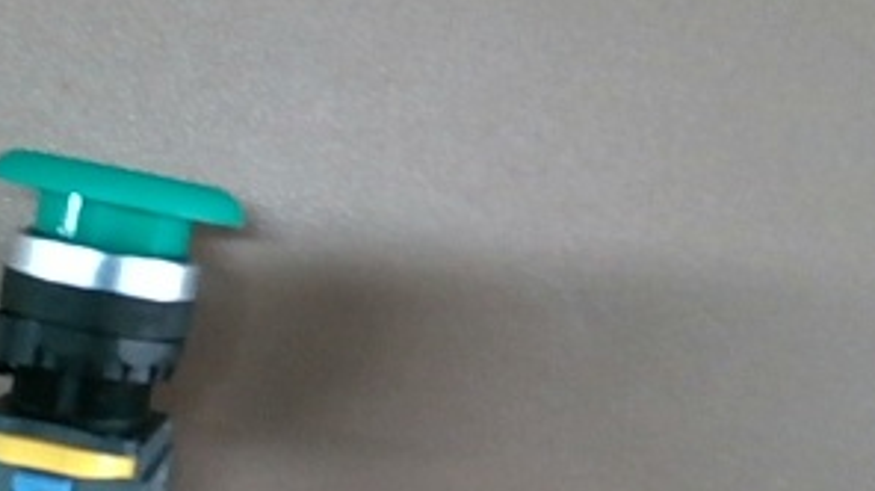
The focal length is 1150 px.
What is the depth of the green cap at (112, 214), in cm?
16.6
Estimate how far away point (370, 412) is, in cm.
19.6
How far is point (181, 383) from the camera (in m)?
0.196
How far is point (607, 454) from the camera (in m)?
0.196
